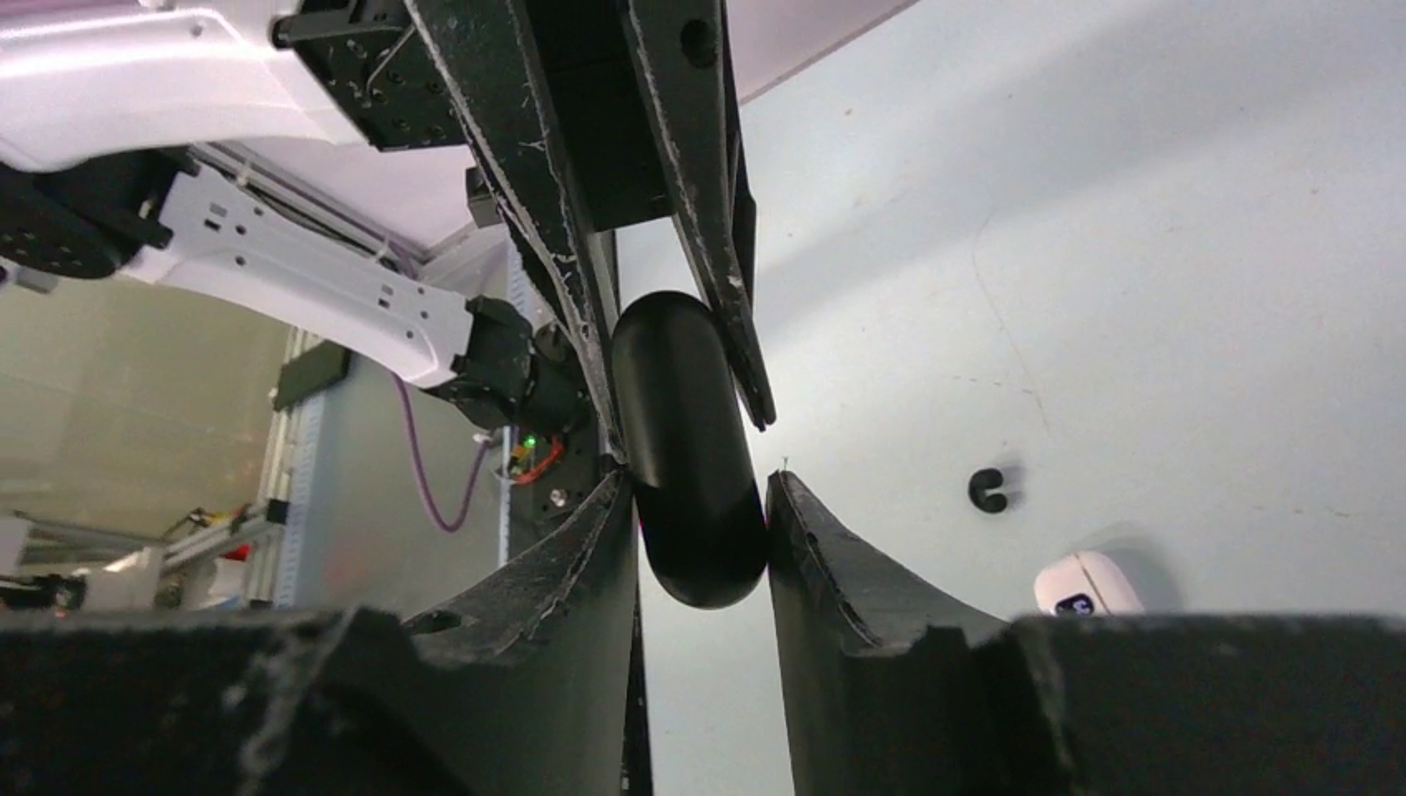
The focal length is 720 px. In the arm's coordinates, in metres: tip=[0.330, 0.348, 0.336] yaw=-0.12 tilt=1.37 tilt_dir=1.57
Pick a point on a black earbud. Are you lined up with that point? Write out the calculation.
Black earbud: pixel (989, 480)
Going straight down, the gripper lands at: (706, 482)
Gap right in the picture ≈ 0.011 m
Gap up in the picture ≈ 0.094 m
Picture right, in the arm's axes = (cos(yaw), sin(yaw)) = (cos(-0.12), sin(-0.12)) = (0.993, -0.120)
Picture up, in the arm's axes = (-sin(yaw), cos(yaw)) = (0.120, 0.993)
Move = gap right × picture right + gap up × picture up = 0.011 × (0.993, -0.120) + 0.094 × (0.120, 0.993) = (0.022, 0.092) m
New position = tip + move = (0.330, 0.348) + (0.022, 0.092) = (0.352, 0.440) m
Length of the move = √(0.022² + 0.092²) = 0.095 m
Lined up (within 0.02 m)? 0.095 ≥ 0.02, so no
